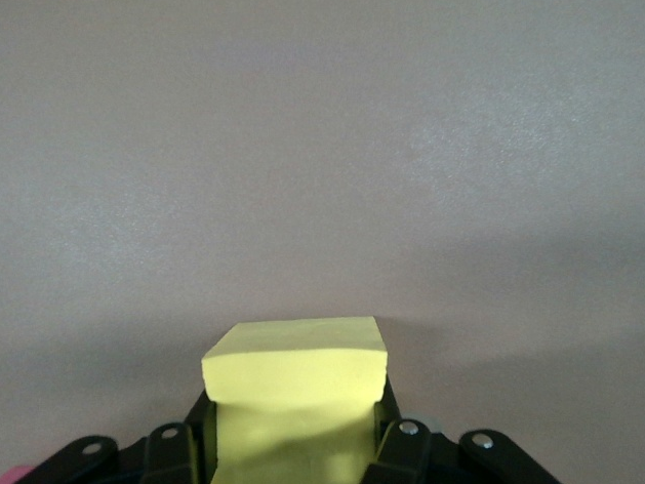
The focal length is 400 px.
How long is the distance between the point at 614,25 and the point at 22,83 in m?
0.28

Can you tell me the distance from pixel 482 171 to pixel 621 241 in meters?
0.07

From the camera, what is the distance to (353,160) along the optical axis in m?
0.19

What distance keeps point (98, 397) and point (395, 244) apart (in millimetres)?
163

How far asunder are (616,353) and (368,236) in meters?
0.13

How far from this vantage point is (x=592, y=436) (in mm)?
182

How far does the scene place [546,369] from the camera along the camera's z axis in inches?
7.20

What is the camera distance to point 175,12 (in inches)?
7.51

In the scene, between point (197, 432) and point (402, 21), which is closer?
point (197, 432)

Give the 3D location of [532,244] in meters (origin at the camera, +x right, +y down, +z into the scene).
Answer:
(0.098, 0.001, 0.183)

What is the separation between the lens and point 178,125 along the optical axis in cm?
19.1

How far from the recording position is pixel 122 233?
0.19 metres

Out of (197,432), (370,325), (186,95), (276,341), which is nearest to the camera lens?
(197,432)

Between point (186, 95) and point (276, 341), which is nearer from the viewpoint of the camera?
point (276, 341)

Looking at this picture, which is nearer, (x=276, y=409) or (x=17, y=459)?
(x=276, y=409)

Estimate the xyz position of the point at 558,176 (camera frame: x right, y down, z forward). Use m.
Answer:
(0.110, -0.030, 0.182)

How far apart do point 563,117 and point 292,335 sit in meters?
0.16

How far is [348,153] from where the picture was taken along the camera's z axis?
0.19m

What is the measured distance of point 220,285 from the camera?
0.624 feet

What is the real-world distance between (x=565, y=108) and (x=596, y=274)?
0.08 metres

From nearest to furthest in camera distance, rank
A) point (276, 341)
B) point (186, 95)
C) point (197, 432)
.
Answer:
point (197, 432)
point (276, 341)
point (186, 95)

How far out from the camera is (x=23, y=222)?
196mm

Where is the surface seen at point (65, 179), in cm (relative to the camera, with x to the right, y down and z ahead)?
(-12.6, -3.0, 19.4)
